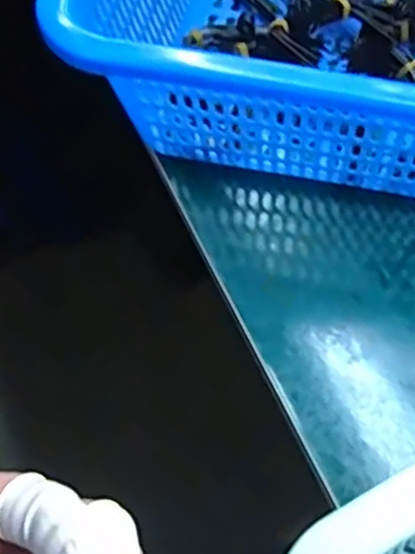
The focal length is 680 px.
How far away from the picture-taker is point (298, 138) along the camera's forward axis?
1.391ft

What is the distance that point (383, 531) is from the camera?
10.07 inches

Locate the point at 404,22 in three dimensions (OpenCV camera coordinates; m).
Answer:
(0.158, -0.203, 0.532)

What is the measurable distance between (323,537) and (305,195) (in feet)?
0.918

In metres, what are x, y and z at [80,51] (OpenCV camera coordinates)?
(-0.068, -0.122, 0.376)

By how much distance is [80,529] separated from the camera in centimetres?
18.6

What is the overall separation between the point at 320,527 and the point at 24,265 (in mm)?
1058

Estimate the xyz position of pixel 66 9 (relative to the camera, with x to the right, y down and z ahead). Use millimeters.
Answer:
(-80, -155, 404)

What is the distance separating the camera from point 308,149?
0.434m

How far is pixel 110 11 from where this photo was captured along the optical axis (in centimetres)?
44.8

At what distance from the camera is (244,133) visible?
43.9 centimetres

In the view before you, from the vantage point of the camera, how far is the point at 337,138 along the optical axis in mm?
413

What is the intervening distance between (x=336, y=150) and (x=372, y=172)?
3.4 centimetres

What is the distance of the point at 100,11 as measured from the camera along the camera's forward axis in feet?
1.427

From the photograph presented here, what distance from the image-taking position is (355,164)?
0.439 m
